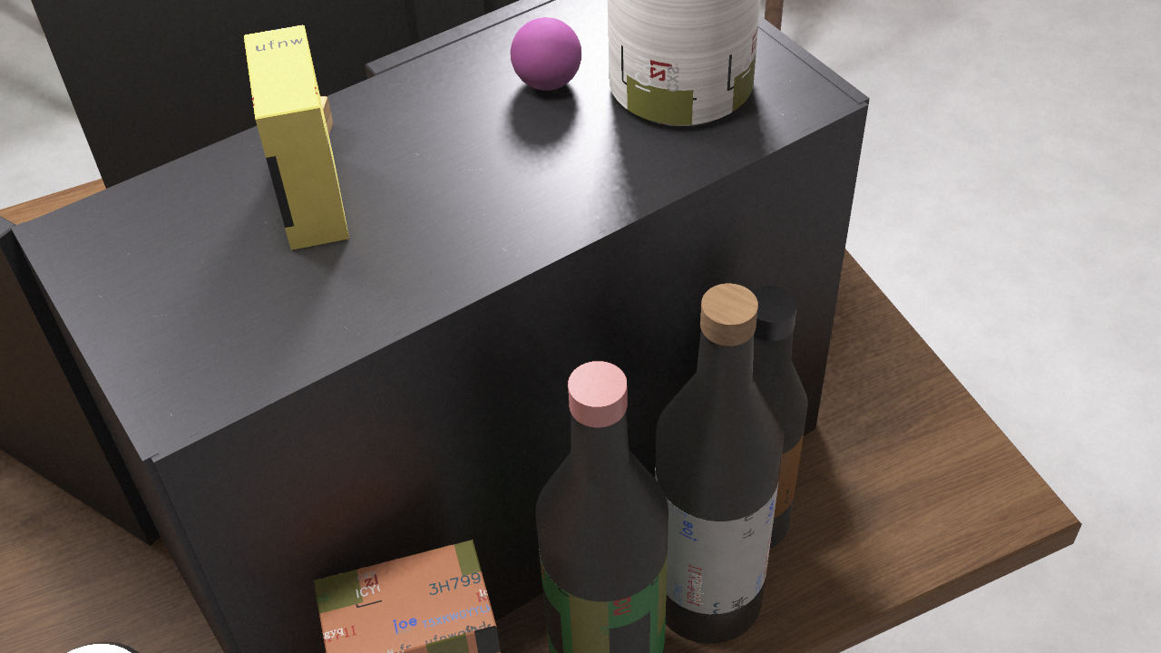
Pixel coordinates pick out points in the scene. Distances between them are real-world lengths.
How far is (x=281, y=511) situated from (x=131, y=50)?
1.331 feet

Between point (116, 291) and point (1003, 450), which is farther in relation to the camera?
point (1003, 450)

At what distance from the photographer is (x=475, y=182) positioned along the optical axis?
2.507 ft

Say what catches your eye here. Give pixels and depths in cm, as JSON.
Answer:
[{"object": "ball", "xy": [546, 53], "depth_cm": 78.5}, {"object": "box", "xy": [295, 136], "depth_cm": 67.7}]

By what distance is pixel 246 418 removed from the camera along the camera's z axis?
2.161 feet

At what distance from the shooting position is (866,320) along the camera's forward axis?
3.634ft

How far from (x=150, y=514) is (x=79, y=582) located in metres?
0.075

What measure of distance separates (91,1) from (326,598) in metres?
0.443

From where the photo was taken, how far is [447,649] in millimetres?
756

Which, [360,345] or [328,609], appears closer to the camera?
[360,345]

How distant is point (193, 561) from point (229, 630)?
0.075 m

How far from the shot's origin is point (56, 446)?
0.950m

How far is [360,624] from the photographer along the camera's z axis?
75.6 centimetres

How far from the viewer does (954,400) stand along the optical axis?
41.34 inches

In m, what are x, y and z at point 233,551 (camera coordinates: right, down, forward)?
(-0.185, 0.120, 0.718)

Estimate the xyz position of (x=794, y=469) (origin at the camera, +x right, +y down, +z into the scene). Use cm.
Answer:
(14.4, 9.6, 90.8)

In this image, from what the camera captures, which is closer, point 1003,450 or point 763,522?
point 763,522

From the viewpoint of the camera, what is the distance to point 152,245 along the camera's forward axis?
0.739m
